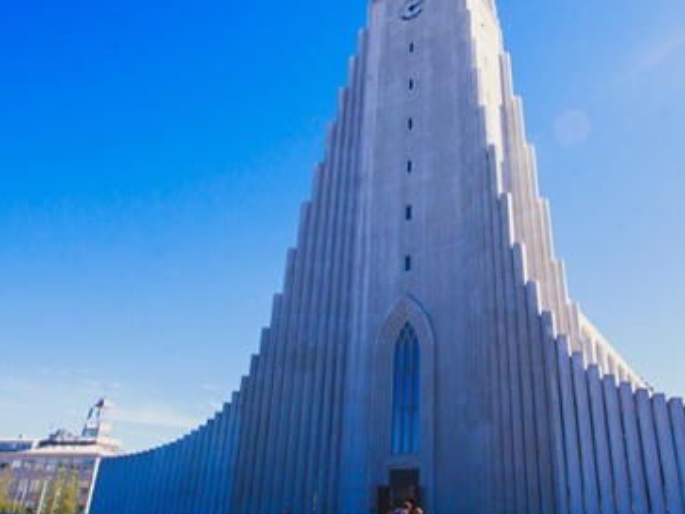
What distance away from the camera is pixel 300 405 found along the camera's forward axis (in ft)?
99.4

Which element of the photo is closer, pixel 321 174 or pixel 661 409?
pixel 661 409

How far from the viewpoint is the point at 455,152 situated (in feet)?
103

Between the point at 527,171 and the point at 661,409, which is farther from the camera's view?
the point at 527,171

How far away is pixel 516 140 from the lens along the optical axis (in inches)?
1339

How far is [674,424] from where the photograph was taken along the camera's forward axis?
2043 centimetres

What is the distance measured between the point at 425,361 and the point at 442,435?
336 cm

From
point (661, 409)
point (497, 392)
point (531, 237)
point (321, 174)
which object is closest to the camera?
point (661, 409)

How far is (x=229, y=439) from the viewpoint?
107 ft

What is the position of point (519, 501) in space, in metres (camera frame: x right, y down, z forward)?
(6.93, 9.43, 23.06)

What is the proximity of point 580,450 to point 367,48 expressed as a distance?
28384mm

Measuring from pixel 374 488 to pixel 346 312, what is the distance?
873 centimetres

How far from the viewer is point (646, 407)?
21.2m

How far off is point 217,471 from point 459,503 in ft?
45.0

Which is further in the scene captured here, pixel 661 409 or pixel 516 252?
pixel 516 252

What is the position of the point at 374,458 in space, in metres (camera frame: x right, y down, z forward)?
(1.58, 9.07, 27.71)

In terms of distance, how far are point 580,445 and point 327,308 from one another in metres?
14.3

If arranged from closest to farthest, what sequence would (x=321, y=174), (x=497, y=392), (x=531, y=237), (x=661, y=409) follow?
(x=661, y=409) → (x=497, y=392) → (x=531, y=237) → (x=321, y=174)

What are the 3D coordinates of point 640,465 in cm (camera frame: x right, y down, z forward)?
(1068, 744, 2078)

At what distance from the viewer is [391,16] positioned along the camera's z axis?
40.0 meters

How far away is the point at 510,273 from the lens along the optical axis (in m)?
26.2

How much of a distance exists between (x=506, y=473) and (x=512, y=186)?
15256 mm

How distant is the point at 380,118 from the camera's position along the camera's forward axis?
1422 inches
